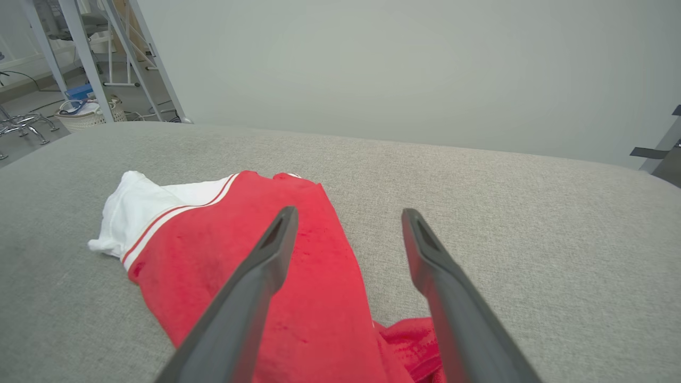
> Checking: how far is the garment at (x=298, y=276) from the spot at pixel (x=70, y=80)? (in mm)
3162 millimeters
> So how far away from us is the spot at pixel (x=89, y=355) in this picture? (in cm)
18.0 centimeters
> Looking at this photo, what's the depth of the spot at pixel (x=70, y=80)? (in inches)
83.6 inches
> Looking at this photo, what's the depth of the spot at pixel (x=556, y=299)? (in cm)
19.3 centimeters
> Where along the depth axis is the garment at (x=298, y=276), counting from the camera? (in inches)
6.8 inches
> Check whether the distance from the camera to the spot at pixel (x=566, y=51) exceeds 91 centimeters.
No
